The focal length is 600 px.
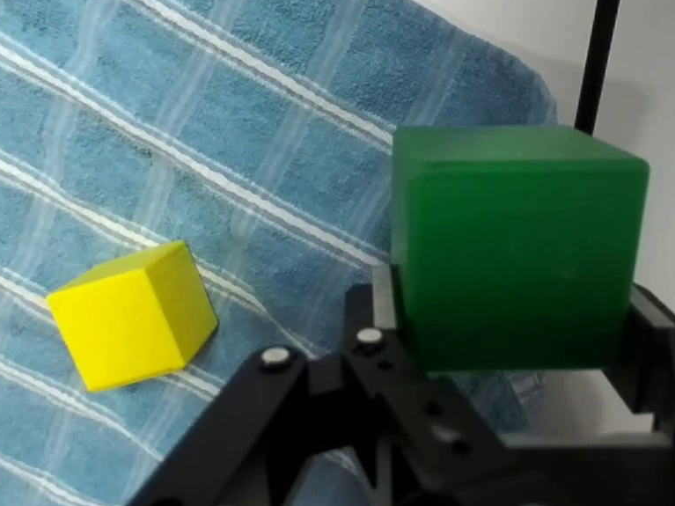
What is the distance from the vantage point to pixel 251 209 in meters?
0.288

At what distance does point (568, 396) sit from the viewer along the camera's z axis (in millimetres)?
307

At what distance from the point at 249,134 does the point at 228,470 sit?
21.5cm

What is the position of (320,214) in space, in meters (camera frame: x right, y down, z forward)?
(-0.008, -0.019, 0.290)

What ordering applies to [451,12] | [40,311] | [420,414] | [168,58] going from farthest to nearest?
[40,311]
[168,58]
[451,12]
[420,414]

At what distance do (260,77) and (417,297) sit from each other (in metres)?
0.176

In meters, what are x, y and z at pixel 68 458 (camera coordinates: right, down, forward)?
(-0.154, 0.118, 0.362)

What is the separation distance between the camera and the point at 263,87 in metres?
0.278

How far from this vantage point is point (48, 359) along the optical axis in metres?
0.342

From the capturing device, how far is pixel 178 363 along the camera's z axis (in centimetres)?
27.4

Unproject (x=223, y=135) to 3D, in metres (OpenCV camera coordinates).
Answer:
(-0.053, -0.055, 0.285)

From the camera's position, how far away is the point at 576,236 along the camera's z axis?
128 mm

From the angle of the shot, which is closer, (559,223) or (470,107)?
(559,223)

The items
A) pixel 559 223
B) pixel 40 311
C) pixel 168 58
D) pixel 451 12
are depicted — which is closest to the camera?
pixel 559 223

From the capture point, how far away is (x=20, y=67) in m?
0.290

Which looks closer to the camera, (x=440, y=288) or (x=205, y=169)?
(x=440, y=288)

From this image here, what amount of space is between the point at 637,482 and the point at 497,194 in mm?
61

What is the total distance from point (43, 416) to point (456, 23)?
308 millimetres

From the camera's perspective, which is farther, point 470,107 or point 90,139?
point 90,139

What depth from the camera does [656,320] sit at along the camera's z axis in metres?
0.128

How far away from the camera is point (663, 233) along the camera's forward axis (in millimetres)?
273

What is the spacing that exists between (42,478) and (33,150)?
0.195 meters

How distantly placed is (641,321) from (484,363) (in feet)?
0.118
